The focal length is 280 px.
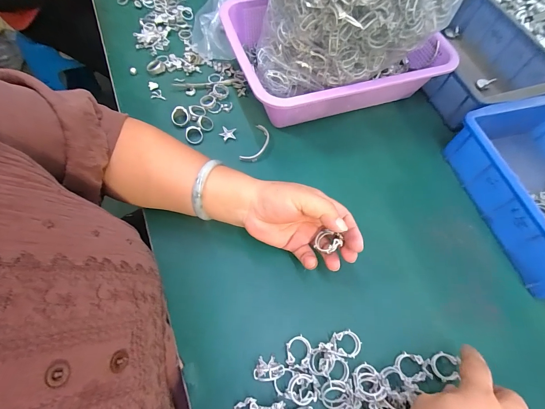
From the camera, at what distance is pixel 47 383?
16.6cm

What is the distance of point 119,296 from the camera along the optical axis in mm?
214

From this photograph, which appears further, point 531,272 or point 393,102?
point 393,102

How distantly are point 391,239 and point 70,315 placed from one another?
1.084 feet

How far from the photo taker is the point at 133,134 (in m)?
0.314

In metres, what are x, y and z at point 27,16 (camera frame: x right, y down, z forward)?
(-0.614, -0.470, 0.711)

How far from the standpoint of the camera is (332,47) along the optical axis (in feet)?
1.077

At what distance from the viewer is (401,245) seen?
35.2 centimetres

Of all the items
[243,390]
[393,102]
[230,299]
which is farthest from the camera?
[393,102]

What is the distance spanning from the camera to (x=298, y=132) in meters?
0.430

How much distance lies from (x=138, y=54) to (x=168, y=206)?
302 mm

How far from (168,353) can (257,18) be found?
0.471 metres

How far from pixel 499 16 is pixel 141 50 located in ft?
1.981

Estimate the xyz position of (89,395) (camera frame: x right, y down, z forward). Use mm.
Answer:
(-115, 120, 178)

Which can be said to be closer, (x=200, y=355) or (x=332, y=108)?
(x=200, y=355)

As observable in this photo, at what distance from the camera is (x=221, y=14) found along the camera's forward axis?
0.404m

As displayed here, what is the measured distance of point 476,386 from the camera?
0.222 meters

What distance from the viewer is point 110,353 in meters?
0.196

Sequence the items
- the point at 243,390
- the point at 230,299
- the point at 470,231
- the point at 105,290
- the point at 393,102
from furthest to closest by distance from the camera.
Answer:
the point at 393,102, the point at 470,231, the point at 230,299, the point at 243,390, the point at 105,290

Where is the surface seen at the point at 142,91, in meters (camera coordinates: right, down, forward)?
(-0.199, -0.173, 0.435)

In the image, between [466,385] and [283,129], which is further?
[283,129]

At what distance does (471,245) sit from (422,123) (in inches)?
7.95

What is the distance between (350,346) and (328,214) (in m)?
0.144
